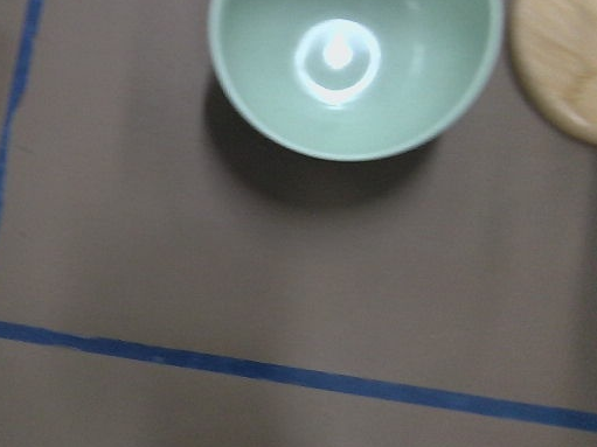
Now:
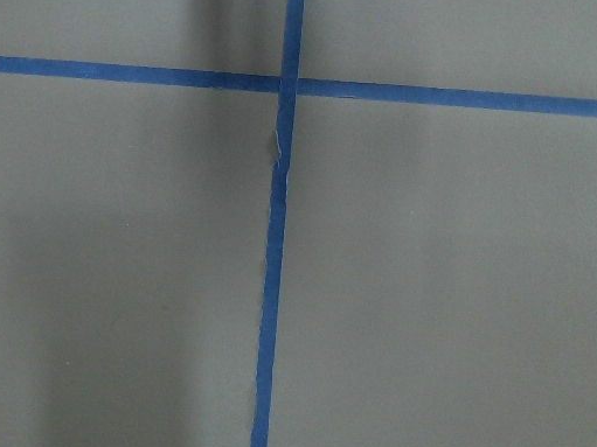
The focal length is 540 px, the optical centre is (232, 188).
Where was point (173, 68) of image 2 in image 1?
out of view
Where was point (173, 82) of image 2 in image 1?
out of view
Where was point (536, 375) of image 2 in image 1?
out of view
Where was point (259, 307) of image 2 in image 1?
out of view
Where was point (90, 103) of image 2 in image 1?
[518, 442]
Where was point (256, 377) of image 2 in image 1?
out of view
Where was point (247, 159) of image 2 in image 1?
out of view
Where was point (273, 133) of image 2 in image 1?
out of view
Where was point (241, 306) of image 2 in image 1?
out of view
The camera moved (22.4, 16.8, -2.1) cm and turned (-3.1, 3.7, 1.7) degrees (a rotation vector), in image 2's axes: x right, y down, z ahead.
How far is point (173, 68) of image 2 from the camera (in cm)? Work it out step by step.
Same point in image 1: out of view, so can't triangulate
Depth ≈ 32.4 cm
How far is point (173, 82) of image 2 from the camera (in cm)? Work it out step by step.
Same point in image 1: out of view, so can't triangulate
Depth ≈ 32.4 cm
